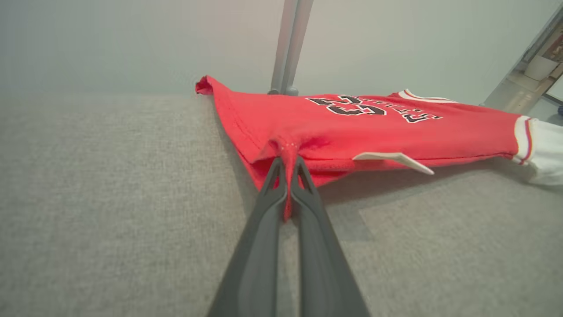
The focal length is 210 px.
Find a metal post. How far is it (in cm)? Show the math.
Pixel: (290, 44)
Opposite edges: (277, 45), (301, 48)
Apparent size = sqrt((301 - 277)^2 + (48 - 45)^2) = 24 px
Actual size: about 6.5 cm
Distance from the camera = focal length * actual size / apparent size = 210 * 6.5 / 24 = 56.9 cm
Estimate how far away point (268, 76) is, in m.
0.575
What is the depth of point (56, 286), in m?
0.090
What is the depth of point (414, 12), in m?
0.587
